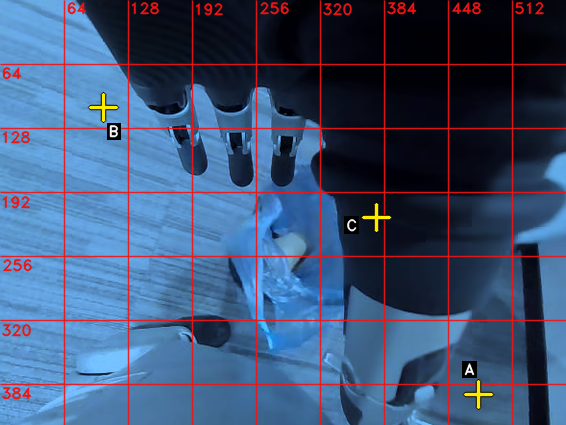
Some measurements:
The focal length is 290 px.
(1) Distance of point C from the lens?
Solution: approx. 5.5 centimeters
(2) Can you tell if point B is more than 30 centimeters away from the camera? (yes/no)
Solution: yes
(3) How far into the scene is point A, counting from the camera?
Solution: approx. 72.7 centimeters
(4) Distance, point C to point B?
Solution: approx. 72.0 centimeters
